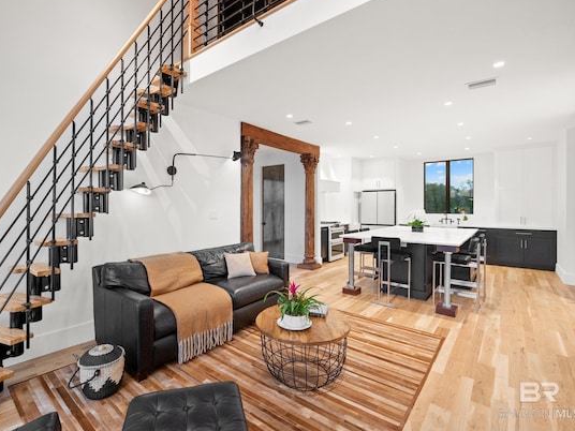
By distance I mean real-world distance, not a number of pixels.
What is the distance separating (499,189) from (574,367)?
528 centimetres

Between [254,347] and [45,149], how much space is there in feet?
8.31

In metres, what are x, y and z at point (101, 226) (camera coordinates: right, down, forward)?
(-2.07, 0.12, 3.12)

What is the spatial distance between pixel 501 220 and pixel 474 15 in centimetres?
621

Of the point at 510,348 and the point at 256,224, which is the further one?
the point at 256,224

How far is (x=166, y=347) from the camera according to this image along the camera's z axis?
2.51 metres

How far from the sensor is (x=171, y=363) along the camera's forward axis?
261 cm

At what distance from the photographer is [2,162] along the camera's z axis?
2461 mm

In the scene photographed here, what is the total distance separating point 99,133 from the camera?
3.07m

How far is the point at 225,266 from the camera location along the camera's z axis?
3756mm

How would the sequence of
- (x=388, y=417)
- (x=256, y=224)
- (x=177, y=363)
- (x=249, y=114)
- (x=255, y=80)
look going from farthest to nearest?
(x=256, y=224) → (x=249, y=114) → (x=255, y=80) → (x=177, y=363) → (x=388, y=417)

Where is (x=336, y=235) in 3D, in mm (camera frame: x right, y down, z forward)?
(1199, 499, 7534)

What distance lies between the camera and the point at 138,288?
2.82 metres

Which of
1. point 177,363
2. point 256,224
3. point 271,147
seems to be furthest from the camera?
point 256,224

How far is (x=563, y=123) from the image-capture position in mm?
5169

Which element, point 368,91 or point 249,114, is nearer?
point 368,91

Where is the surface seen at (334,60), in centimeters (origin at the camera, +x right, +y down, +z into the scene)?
(43, -148, 283)

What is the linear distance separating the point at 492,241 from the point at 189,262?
22.4 feet

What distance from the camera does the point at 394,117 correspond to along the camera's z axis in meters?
4.66

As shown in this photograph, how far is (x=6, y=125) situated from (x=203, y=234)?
2.43m

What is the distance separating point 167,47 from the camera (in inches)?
148

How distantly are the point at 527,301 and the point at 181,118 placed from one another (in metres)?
5.57

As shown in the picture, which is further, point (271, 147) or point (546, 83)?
point (271, 147)
